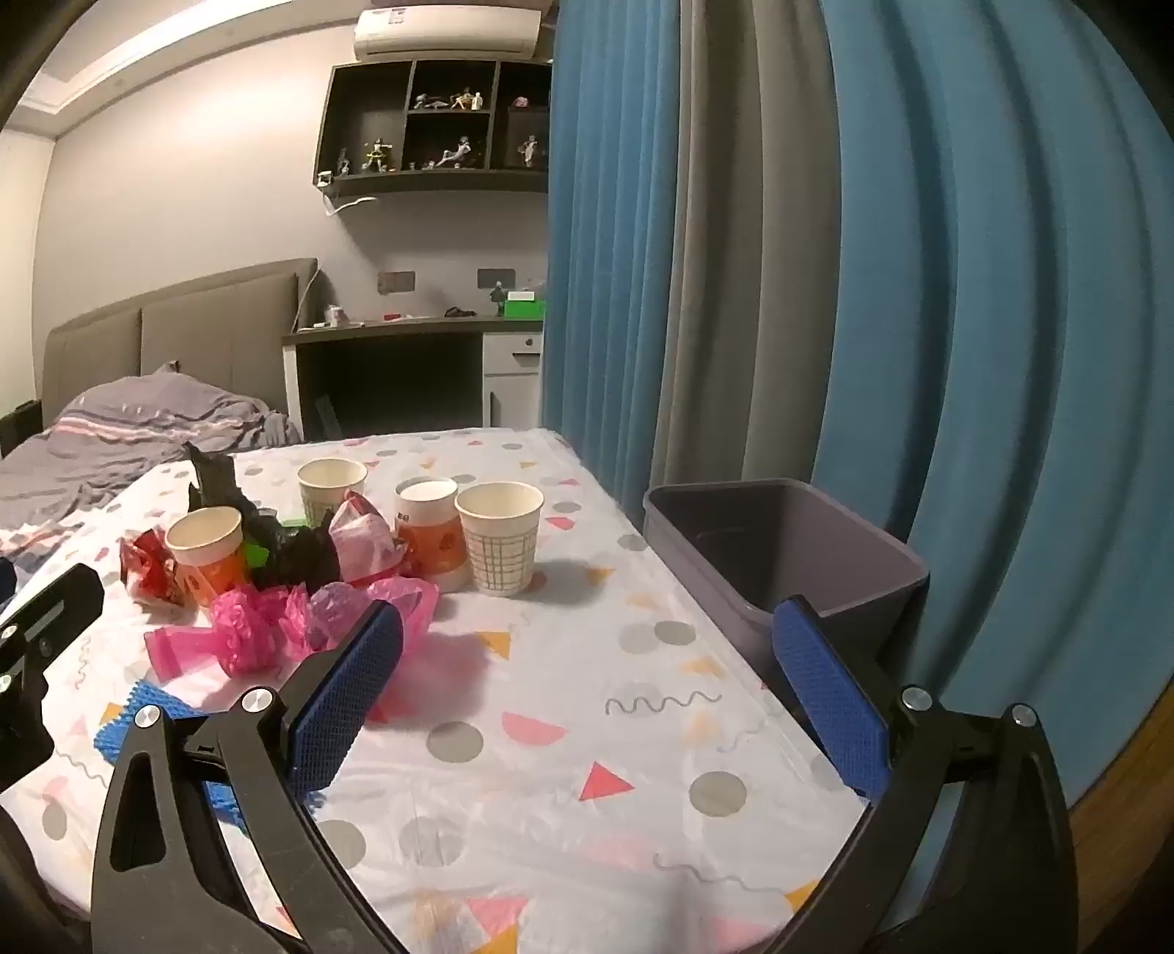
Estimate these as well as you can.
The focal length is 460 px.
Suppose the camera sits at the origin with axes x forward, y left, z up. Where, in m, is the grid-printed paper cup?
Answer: (0.331, 0.058, -0.043)
